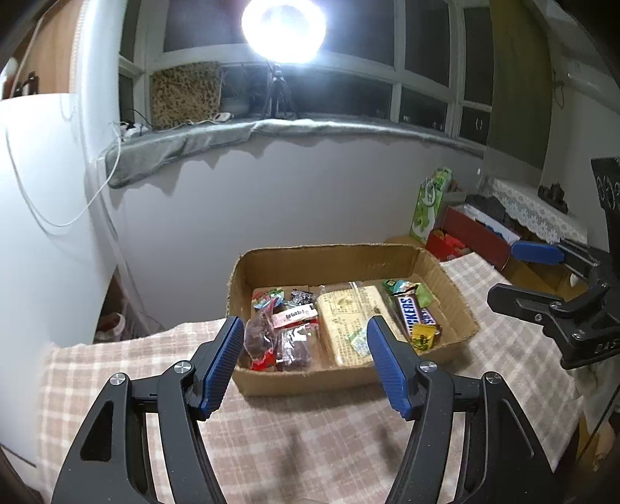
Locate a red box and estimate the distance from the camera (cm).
<476, 236>, 70cm
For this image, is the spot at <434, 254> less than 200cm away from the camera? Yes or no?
yes
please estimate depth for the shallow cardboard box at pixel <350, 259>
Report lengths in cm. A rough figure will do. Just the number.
32
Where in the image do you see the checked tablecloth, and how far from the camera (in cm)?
<310, 434>, 18cm
